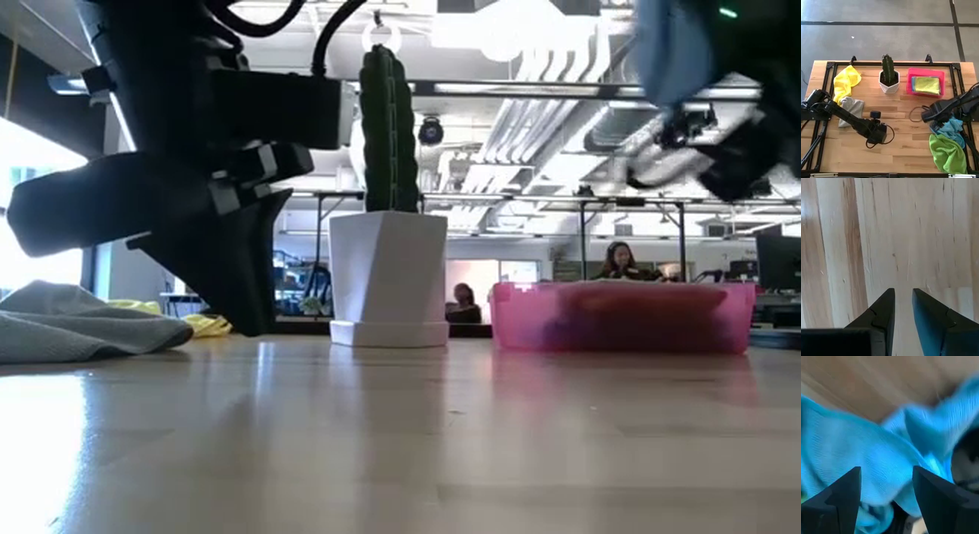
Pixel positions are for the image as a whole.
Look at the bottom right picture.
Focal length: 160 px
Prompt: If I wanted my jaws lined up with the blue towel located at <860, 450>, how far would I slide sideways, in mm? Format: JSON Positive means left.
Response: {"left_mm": 21}

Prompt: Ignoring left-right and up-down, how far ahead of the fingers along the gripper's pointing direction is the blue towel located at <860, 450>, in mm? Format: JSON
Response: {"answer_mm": 36}

